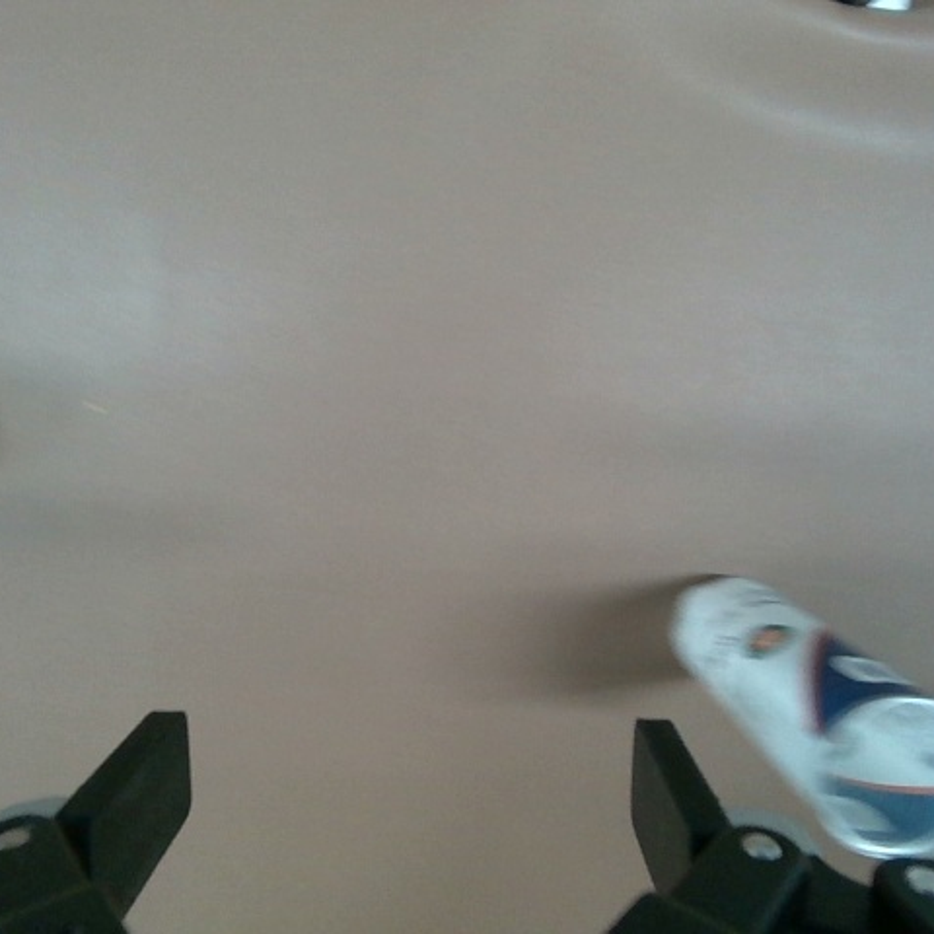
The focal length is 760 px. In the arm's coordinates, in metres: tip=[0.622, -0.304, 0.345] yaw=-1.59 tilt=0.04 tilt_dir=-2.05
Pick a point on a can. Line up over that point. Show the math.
Can: at (892, 763)
Where the gripper would land: (424, 512)
Offset right in the image: about 0.210 m
Offset up in the image: about -0.090 m
Image right, in the arm's axes = (cos(yaw), sin(yaw)) = (cos(-1.59), sin(-1.59)) = (-0.019, -1.000)
Image up, in the arm's axes = (-sin(yaw), cos(yaw)) = (1.000, -0.019)
Move = offset right * image right + offset up * image up = 0.210 * (-0.019, -1.000) + (-0.090) * (1.000, -0.019) = (-0.094, -0.208) m
Goal = tip + move = (0.622, -0.304) + (-0.094, -0.208) = (0.528, -0.512) m
Length of the move = sqrt((-0.094)^2 + (-0.208)^2) = 0.228 m
Already lined up (within 0.02 m)? 0.228 >= 0.02, so no
